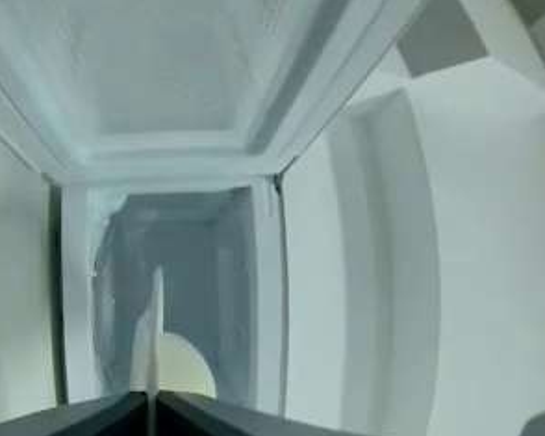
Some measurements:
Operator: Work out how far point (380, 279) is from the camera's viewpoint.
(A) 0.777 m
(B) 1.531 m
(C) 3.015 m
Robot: A
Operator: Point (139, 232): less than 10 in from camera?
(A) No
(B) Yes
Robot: A
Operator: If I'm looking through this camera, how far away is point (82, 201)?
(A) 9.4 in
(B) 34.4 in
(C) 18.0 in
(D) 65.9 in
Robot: A
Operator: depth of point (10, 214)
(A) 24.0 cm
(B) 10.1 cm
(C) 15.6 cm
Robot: C
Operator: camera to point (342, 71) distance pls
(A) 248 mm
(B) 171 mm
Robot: B
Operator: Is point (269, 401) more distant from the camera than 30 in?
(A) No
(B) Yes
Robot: A
